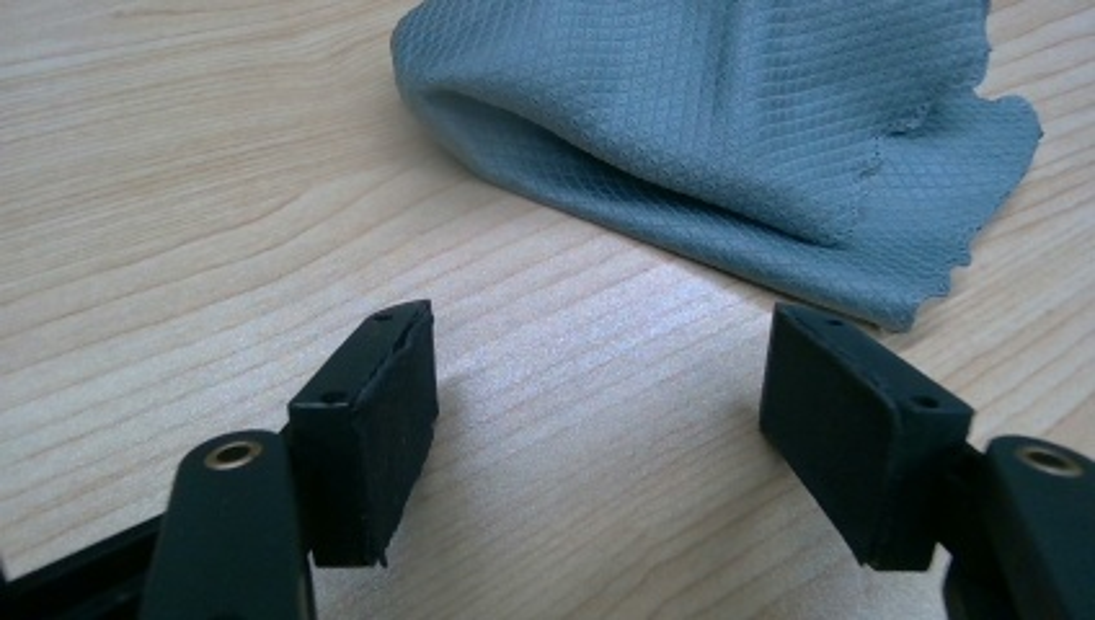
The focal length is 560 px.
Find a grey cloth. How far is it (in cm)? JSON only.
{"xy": [724, 127], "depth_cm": 12.1}
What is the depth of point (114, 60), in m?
0.158
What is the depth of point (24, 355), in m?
0.112
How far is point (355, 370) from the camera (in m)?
0.069
